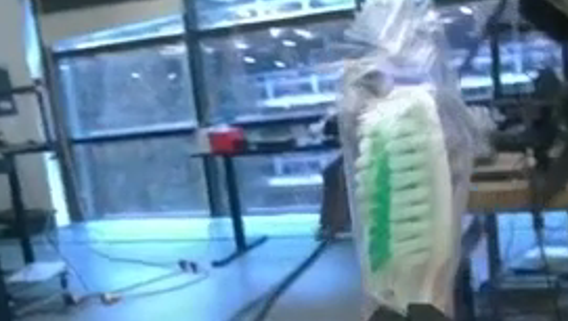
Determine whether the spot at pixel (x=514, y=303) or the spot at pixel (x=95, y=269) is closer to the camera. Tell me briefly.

The spot at pixel (x=514, y=303).

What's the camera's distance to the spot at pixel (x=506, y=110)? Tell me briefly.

Roughly 2.07 m.

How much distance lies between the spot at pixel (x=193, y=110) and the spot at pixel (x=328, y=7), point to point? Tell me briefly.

Around 1.30 m, point to point.

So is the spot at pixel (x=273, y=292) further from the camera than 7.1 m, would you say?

No

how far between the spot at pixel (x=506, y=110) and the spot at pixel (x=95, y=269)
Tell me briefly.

I'd say 3.40 m.

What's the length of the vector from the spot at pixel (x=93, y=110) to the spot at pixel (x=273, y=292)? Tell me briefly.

2.57 m

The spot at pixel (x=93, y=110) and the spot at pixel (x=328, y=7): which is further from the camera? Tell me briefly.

It's the spot at pixel (x=93, y=110).

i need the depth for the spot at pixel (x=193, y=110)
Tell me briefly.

About 5.33 m from the camera.

